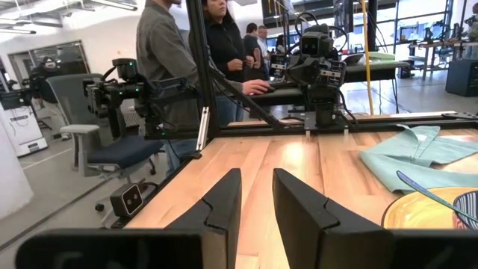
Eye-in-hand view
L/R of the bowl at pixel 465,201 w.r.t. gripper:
right
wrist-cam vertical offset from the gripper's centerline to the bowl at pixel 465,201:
down 11 cm
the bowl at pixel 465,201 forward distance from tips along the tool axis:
14 cm
